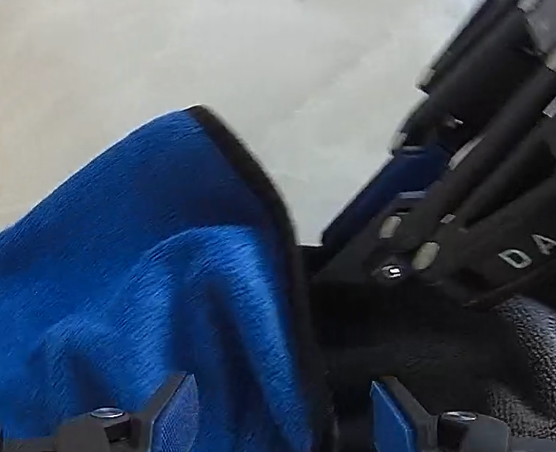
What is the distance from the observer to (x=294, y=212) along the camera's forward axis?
0.789ft

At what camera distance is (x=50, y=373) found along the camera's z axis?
0.19 m

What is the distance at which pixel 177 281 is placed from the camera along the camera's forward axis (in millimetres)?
191

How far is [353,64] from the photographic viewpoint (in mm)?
277

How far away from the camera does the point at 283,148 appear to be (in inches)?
10.20

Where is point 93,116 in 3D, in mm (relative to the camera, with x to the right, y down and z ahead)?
(-98, -58, 299)

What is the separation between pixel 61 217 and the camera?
0.23 metres

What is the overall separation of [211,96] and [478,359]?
0.602ft

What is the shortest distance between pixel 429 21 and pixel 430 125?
14.3 cm

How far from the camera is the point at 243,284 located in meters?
0.18

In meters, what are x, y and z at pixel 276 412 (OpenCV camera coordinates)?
(-0.001, 0.054, 0.165)

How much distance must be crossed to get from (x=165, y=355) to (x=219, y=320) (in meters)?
0.02

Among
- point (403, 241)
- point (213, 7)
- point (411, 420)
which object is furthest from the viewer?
point (213, 7)

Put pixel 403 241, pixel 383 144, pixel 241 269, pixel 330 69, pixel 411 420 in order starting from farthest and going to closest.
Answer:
pixel 330 69 > pixel 383 144 > pixel 241 269 > pixel 403 241 > pixel 411 420

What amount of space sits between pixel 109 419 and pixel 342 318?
105mm

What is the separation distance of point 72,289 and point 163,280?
51 mm

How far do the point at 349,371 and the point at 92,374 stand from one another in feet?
0.27

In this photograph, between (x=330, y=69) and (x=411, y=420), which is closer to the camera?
(x=411, y=420)

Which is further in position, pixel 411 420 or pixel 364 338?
pixel 364 338

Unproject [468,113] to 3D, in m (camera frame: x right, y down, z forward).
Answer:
(0.055, -0.033, 0.161)

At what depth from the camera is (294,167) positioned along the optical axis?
9.94 inches

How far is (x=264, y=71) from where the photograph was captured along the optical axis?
0.29m

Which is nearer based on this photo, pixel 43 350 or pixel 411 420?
pixel 411 420
